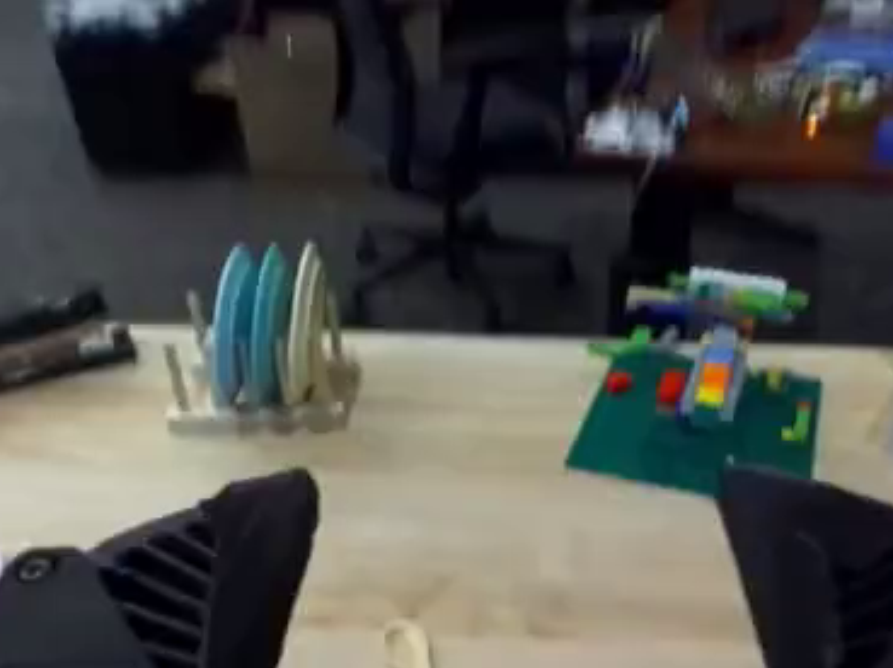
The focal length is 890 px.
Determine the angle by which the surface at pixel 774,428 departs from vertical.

87°

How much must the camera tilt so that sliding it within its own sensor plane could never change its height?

58°

